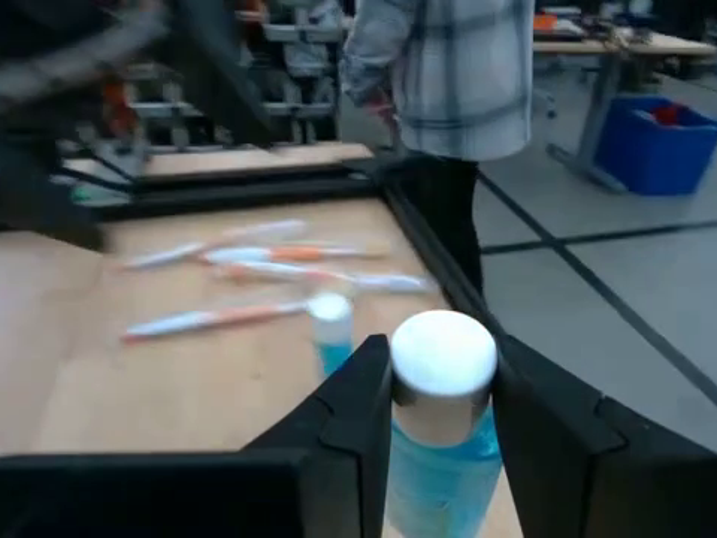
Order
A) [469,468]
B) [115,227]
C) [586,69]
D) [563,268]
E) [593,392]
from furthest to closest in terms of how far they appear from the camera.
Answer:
1. [586,69]
2. [563,268]
3. [115,227]
4. [469,468]
5. [593,392]

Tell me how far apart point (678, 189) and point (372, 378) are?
298.1 centimetres

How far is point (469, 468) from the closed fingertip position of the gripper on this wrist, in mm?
31

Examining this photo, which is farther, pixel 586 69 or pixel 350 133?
pixel 586 69

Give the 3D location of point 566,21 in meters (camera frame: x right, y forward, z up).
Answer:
(1.025, 2.294, 1.217)

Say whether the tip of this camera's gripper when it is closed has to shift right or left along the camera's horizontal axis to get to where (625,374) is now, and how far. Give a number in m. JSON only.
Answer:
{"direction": "right", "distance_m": 0.811}

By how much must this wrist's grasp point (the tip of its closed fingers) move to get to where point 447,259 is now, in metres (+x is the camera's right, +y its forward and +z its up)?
(0.063, 0.330, 0.028)

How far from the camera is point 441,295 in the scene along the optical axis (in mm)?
420

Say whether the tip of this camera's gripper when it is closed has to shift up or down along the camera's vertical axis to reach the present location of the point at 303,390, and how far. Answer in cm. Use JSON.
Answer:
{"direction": "down", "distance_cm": 6.4}

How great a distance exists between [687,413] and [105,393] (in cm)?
152.7

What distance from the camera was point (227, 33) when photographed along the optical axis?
0.662 feet

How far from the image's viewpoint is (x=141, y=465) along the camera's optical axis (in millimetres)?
36

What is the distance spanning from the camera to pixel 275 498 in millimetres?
36

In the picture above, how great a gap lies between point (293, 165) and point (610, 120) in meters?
2.530

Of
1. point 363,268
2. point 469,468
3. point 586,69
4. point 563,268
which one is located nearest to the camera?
point 469,468

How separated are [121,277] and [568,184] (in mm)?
2570

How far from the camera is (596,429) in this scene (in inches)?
2.43

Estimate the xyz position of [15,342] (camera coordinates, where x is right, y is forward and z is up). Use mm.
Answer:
(-249, 368, -54)

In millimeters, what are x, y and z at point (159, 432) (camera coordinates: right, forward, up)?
(-122, 304, -100)

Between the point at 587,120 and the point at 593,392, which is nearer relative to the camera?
the point at 593,392

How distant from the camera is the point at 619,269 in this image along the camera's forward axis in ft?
6.228

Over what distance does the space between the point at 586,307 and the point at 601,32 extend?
1.396m

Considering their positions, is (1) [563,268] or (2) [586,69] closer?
(1) [563,268]

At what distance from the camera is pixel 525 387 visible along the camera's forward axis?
0.078 metres

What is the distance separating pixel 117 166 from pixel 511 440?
571 mm

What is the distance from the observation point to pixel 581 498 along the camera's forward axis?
0.059 metres

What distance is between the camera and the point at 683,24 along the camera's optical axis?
10.346ft
